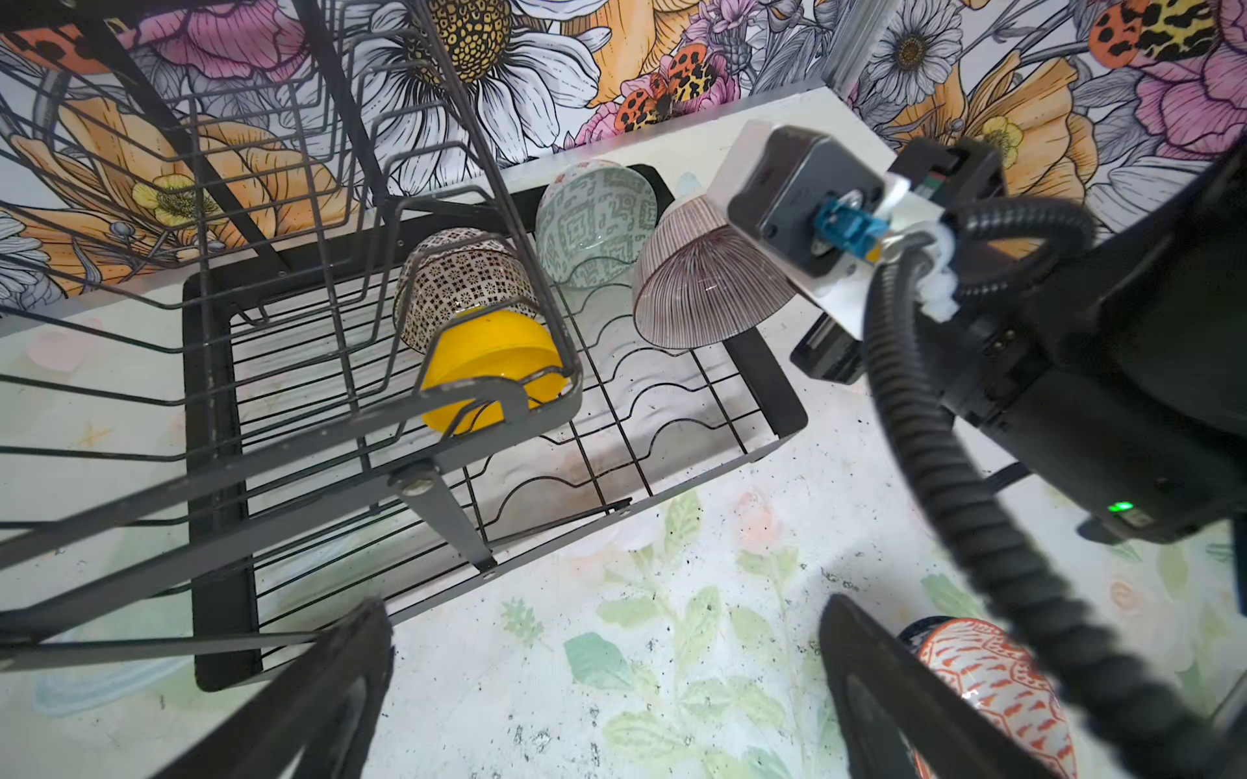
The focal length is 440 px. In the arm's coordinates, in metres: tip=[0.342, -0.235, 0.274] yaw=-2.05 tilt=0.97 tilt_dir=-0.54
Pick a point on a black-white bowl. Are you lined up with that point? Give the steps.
Black-white bowl: at (465, 282)
Spot straight below the gripper: (574, 631)
Gap right in the image ≈ -0.087 m
Gap up in the image ≈ 0.208 m
Image right, in the arm's axes = (cos(yaw), sin(yaw)) = (cos(-2.05), sin(-2.05)) = (-0.461, -0.887)
Image up, in the arm's axes = (-sin(yaw), cos(yaw)) = (0.887, -0.461)
Move = gap right · image right + gap up · image up = -0.087 · (-0.461, -0.887) + 0.208 · (0.887, -0.461) = (0.225, -0.019) m
New position = tip + move = (0.342, -0.235) + (0.225, -0.019) = (0.567, -0.254) m
Length of the move = √(0.225² + (-0.019)²) = 0.226 m
Lined up (within 0.02 m)? 0.226 ≥ 0.02, so no
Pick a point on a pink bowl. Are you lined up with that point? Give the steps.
Pink bowl: at (702, 291)
Spot straight below the gripper: (574, 631)
Gap right in the image ≈ 0.083 m
Gap up in the image ≈ 0.198 m
Image right, in the arm's axes = (cos(yaw), sin(yaw)) = (cos(-2.05), sin(-2.05)) = (-0.461, -0.887)
Image up, in the arm's axes = (-sin(yaw), cos(yaw)) = (0.887, -0.461)
Move = gap right · image right + gap up · image up = 0.083 · (-0.461, -0.887) + 0.198 · (0.887, -0.461) = (0.137, -0.165) m
New position = tip + move = (0.342, -0.235) + (0.137, -0.165) = (0.479, -0.400) m
Length of the move = √(0.137² + (-0.165)²) = 0.214 m
Lined up (within 0.02 m)? 0.214 ≥ 0.02, so no
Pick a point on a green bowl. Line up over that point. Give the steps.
Green bowl: at (598, 216)
Spot straight below the gripper: (574, 631)
Gap right in the image ≈ 0.014 m
Gap up in the image ≈ 0.340 m
Image right, in the arm's axes = (cos(yaw), sin(yaw)) = (cos(-2.05), sin(-2.05)) = (-0.461, -0.887)
Image up, in the arm's axes = (-sin(yaw), cos(yaw)) = (0.887, -0.461)
Move = gap right · image right + gap up · image up = 0.014 · (-0.461, -0.887) + 0.340 · (0.887, -0.461) = (0.295, -0.169) m
New position = tip + move = (0.342, -0.235) + (0.295, -0.169) = (0.637, -0.404) m
Length of the move = √(0.295² + (-0.169)²) = 0.340 m
Lined up before the move (within 0.02 m)? 0.340 ≥ 0.02, so no
